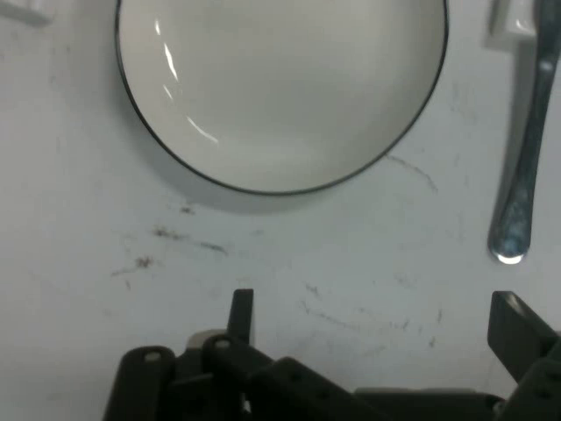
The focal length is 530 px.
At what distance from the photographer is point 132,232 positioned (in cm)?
32.5

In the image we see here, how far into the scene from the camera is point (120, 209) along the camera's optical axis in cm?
32.5

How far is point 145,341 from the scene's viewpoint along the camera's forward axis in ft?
1.079

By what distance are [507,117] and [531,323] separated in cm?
19.5

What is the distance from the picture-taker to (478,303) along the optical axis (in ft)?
1.034

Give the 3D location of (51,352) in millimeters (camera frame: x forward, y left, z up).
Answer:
(334, 143, -89)

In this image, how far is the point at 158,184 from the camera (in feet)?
1.057

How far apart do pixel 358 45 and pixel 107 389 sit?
0.848 ft

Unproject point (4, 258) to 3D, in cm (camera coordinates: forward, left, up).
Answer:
(33.1, 17.1, -3.0)

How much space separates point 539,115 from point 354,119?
0.102m

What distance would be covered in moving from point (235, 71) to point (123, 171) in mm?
91

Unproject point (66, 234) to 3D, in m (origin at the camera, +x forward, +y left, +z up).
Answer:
(0.328, 0.132, -0.015)

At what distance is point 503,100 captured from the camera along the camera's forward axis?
30.6 centimetres

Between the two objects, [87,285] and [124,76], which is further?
[87,285]

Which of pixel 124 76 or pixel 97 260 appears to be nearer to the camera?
pixel 124 76

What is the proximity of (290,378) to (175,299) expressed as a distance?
231 mm

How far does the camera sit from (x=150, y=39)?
310mm

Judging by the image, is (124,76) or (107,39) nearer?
(124,76)

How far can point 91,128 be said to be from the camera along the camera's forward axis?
0.324m

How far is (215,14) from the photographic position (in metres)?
0.311

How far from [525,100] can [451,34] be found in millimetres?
56
